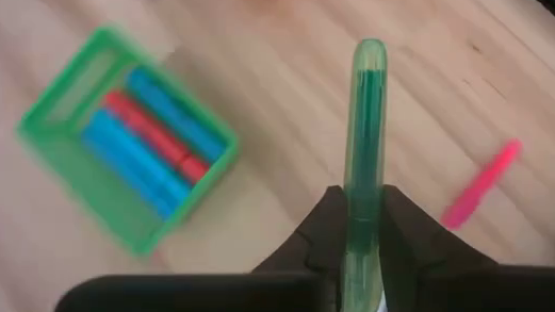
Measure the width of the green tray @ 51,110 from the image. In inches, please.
5.8 inches
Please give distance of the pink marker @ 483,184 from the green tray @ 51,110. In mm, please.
351 millimeters
